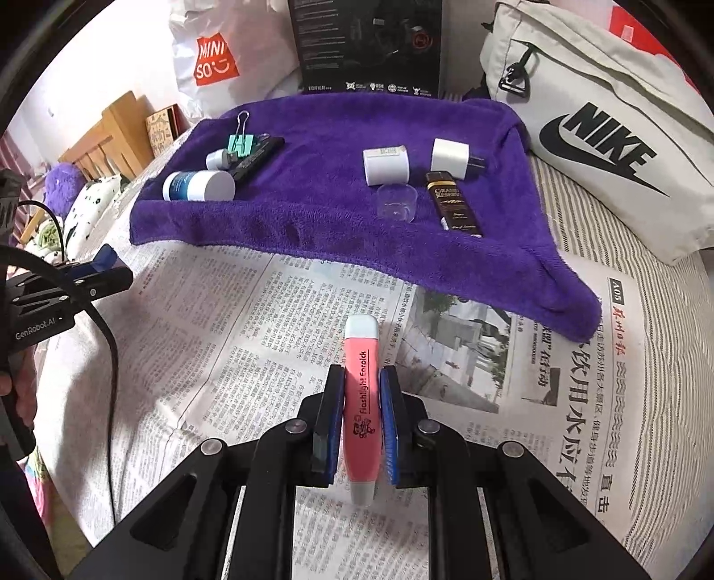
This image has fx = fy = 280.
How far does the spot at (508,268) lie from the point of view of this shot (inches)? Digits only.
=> 4.9
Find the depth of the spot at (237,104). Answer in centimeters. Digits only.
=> 31.4
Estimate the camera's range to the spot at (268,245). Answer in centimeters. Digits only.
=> 17.2
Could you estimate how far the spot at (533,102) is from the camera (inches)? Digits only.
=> 6.9
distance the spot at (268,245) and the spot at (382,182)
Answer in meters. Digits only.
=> 0.094
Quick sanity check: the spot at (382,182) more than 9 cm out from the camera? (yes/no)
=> Yes
